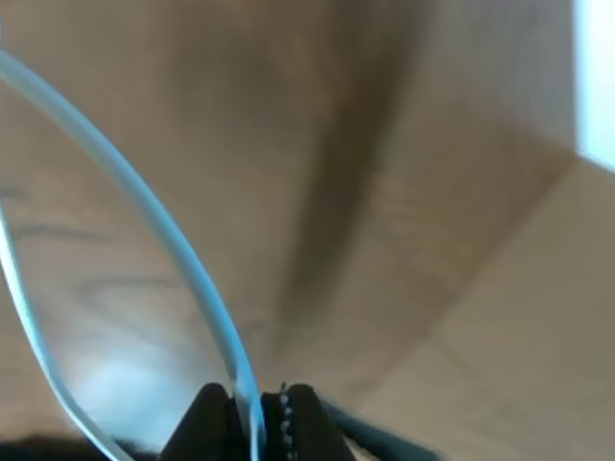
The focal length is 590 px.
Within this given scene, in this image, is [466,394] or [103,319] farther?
[466,394]

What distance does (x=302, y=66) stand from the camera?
471mm

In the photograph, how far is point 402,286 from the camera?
87.3 cm

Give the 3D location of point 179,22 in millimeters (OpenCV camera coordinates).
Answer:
(-82, -134, 371)

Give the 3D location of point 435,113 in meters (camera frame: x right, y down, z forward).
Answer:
(0.138, -0.128, 0.657)

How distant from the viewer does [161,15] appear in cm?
36.0

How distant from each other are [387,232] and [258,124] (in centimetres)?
31.4

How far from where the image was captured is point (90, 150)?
0.38 metres

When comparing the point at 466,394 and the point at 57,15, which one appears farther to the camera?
the point at 466,394

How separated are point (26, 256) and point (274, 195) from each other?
0.23 m

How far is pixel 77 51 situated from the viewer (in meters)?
0.34

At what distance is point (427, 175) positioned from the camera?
2.396 ft

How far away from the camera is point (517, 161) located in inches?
35.14

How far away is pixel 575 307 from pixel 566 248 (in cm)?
9.8

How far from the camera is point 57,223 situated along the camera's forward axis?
0.40 meters

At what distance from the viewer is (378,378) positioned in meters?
1.03

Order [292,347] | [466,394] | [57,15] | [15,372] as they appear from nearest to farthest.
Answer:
[57,15] → [15,372] → [292,347] → [466,394]

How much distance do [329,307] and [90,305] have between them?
0.35 metres

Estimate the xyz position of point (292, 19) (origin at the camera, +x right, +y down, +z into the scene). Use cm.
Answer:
(-1.1, -15.8, 43.7)

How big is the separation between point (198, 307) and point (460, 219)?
1.504ft

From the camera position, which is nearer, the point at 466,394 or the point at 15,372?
the point at 15,372

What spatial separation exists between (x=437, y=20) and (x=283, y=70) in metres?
0.18

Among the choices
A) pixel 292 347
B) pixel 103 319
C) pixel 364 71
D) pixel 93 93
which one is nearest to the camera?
pixel 93 93
